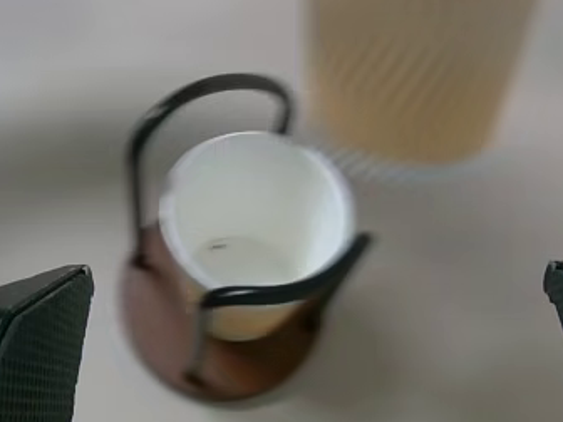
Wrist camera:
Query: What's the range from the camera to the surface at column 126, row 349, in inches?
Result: 12 in
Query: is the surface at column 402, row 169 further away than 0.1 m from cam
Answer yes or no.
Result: yes
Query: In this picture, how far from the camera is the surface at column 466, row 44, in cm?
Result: 17 cm
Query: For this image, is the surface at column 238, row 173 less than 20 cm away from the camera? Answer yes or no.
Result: no
